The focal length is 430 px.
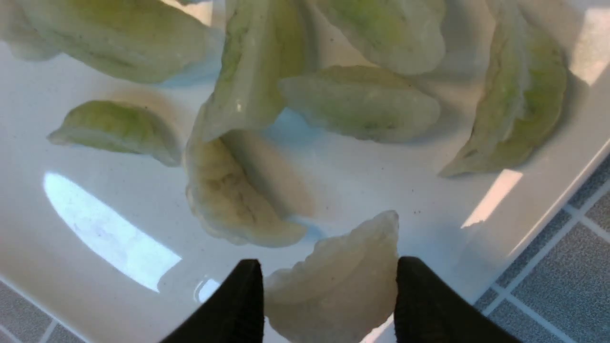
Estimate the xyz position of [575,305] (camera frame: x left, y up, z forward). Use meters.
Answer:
(-0.097, -0.047, 0.161)

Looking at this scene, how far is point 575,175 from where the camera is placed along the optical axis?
140 millimetres

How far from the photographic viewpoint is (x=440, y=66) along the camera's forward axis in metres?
0.150

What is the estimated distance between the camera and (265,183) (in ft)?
0.574

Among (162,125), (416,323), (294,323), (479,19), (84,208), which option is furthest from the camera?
(84,208)

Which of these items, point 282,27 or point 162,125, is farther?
point 162,125

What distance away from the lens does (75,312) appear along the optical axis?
0.726 feet

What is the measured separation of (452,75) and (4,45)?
18.6cm

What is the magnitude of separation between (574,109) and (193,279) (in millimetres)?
168

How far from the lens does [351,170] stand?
0.168m

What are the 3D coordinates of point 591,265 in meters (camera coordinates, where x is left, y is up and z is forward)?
(-0.100, -0.031, 0.157)

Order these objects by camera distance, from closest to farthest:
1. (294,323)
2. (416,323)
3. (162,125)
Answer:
(416,323)
(294,323)
(162,125)

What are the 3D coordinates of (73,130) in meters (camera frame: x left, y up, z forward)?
(0.096, 0.020, 0.173)

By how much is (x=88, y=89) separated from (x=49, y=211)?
0.067 m

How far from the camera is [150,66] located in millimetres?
156

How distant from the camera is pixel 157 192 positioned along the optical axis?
19.4cm

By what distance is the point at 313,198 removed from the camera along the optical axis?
174mm

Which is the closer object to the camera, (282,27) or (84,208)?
(282,27)

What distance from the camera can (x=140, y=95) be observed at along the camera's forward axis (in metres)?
0.179

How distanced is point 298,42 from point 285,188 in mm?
58

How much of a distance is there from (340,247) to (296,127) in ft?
0.196

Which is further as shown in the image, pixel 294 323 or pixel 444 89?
pixel 444 89

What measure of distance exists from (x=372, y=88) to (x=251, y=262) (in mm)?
67
